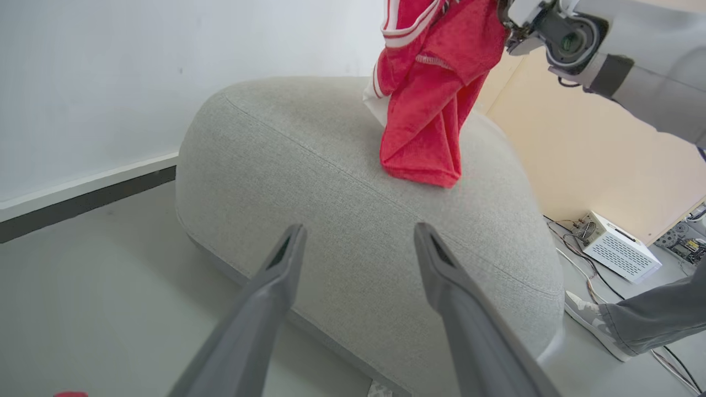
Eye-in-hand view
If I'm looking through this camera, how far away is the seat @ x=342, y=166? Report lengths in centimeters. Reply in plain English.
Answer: Relative to the camera, the seat @ x=342, y=166 sits at a depth of 31.3 cm.
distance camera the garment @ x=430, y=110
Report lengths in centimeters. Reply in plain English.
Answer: The range from the camera to the garment @ x=430, y=110 is 28.8 cm.
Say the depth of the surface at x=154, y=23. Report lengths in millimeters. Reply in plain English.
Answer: The camera is separated from the surface at x=154, y=23 by 422 mm.
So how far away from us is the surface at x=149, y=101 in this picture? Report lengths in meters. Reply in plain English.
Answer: Along the camera's viewing axis, the surface at x=149, y=101 is 0.487 m out.
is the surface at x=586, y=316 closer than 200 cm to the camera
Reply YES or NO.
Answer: YES
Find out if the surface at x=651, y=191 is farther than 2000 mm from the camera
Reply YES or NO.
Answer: NO
